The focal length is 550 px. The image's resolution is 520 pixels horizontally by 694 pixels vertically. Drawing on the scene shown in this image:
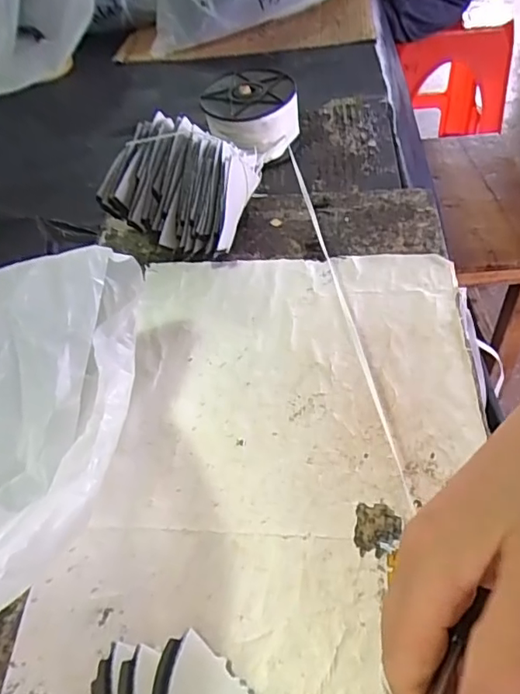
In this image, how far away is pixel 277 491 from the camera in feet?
1.04

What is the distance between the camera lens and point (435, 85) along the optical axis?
1726 millimetres

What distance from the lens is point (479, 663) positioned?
0.17 meters

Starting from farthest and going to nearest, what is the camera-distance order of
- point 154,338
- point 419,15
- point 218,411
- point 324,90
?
1. point 419,15
2. point 324,90
3. point 154,338
4. point 218,411

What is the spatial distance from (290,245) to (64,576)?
0.29 metres

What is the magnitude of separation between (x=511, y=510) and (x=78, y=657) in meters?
0.22

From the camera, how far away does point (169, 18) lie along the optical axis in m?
0.76

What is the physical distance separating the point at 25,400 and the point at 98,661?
0.13 metres

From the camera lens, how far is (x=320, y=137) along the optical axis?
1.873 ft

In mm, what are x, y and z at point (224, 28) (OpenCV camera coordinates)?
(-49, -444, 762)

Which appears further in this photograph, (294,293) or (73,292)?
(294,293)

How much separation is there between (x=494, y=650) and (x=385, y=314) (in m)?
0.26

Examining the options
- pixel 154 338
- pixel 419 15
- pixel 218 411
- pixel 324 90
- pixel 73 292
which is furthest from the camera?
pixel 419 15

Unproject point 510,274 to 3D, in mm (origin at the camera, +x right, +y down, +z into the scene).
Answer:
(359, -104, 786)

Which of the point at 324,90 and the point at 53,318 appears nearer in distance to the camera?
the point at 53,318

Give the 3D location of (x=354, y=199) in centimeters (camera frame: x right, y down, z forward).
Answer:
(8.4, -13.1, 48.6)

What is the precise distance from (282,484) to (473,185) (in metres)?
0.74

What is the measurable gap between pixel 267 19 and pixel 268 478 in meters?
0.71

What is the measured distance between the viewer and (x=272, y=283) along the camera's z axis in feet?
1.40

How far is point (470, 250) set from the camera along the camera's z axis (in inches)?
30.48

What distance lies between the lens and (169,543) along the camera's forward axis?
0.30 metres

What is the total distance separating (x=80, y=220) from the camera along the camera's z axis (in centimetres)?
53.7

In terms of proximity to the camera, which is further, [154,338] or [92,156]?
[92,156]
